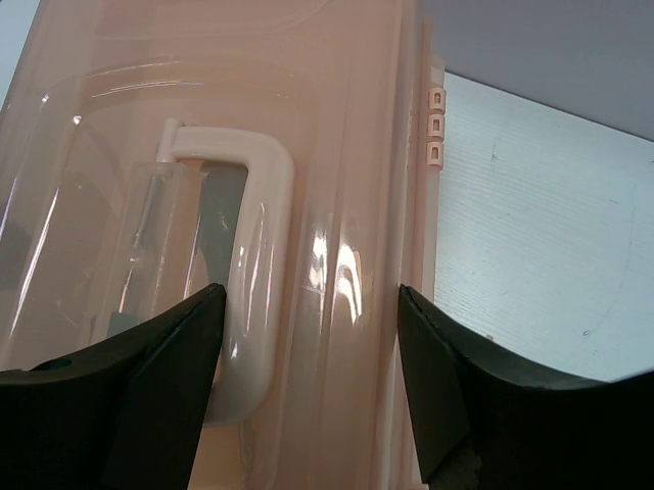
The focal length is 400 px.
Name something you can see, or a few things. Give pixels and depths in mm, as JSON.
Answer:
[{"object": "moulded white handle", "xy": [261, 276], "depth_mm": 147}]

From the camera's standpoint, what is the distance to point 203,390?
121 millimetres

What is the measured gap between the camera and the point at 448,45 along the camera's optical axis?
367mm

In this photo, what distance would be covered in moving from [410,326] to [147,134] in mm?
155

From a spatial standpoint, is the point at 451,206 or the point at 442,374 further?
the point at 451,206

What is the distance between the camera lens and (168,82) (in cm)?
20.0

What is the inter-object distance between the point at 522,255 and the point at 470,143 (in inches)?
4.40

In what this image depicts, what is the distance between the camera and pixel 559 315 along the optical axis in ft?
1.038

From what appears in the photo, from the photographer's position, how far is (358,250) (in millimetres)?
159

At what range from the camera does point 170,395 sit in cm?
9.6

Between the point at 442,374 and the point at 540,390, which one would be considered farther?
the point at 442,374

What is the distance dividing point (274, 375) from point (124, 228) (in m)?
0.095

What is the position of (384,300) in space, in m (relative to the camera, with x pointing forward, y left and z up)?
(0.153, -0.022, -0.019)

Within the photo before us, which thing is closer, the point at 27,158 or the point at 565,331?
the point at 27,158

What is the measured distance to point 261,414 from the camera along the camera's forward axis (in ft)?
0.482

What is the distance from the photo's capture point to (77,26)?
0.210 m

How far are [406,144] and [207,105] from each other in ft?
0.320

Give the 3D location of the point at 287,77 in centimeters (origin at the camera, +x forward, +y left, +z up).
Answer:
(19.2, 1.9, 8.4)
